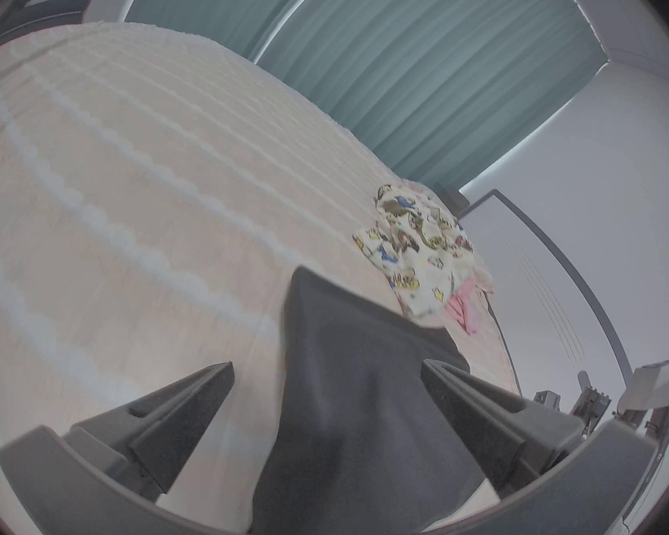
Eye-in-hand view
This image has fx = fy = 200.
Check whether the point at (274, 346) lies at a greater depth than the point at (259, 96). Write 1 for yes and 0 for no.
0
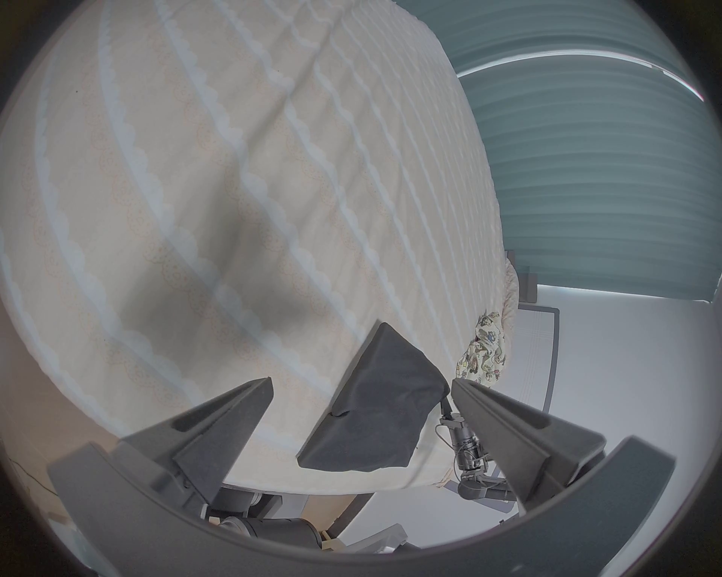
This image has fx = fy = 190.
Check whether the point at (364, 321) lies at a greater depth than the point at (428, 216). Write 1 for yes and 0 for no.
0
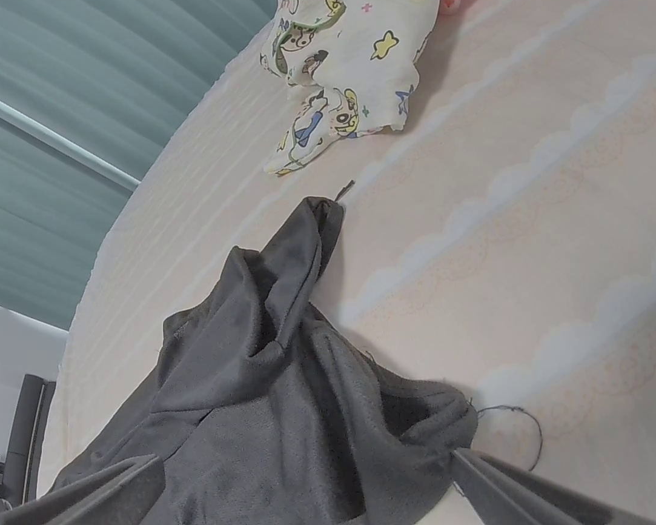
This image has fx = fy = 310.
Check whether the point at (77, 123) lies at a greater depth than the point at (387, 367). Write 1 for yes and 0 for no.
1
